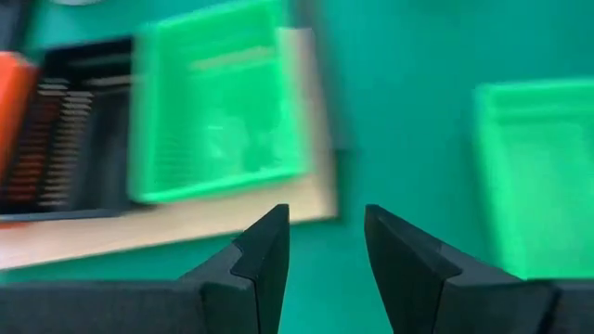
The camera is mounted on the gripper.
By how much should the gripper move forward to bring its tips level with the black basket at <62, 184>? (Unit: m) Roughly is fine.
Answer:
0.16 m.
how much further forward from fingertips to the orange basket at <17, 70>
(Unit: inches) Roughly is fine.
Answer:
7 in.
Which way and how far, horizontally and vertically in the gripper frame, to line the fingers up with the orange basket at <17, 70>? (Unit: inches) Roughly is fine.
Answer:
Left 10 in and up 2 in.
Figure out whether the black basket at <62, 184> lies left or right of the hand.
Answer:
Left.
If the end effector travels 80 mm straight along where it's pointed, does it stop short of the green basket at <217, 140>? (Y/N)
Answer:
Y.
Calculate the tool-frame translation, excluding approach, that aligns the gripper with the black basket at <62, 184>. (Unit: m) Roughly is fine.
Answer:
Left 0.23 m and down 0.05 m.
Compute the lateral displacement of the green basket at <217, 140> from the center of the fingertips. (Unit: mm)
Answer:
Left 84 mm.
